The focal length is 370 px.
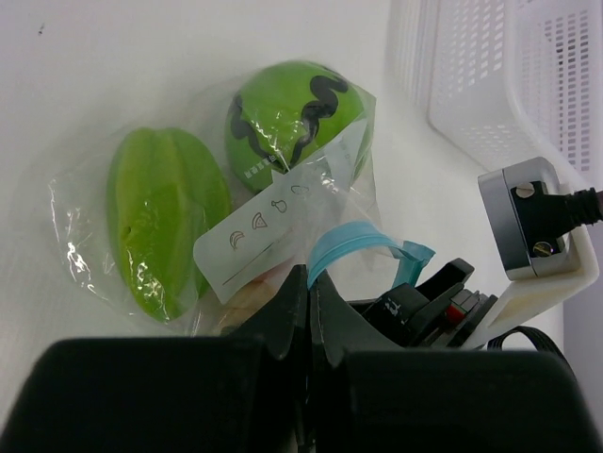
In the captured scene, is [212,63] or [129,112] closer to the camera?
[129,112]

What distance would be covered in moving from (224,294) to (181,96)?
0.135 m

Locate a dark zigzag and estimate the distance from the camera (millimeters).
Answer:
[322, 102], 177 millimeters

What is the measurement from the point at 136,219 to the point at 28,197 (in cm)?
6.9

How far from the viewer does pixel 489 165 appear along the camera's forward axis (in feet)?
1.477

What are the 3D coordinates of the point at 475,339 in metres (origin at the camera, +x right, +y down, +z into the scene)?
(0.064, 0.042, 0.138)

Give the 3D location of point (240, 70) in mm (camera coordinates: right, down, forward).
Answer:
(-46, -109, 255)

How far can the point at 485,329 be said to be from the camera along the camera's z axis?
0.137 meters

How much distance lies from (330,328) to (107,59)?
20.1 cm

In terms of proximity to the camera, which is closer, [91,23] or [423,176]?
[91,23]

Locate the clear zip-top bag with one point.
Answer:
(310, 180)

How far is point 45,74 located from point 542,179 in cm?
22.6

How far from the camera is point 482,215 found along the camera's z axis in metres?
0.457

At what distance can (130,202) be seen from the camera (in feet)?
0.491

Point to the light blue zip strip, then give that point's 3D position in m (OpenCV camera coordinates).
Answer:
[348,244], at (0.015, 0.006, 0.131)

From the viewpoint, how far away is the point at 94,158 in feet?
0.634

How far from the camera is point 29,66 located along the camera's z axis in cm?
17.9

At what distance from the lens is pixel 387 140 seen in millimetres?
350

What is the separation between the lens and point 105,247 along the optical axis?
0.193 meters

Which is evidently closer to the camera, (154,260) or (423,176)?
(154,260)
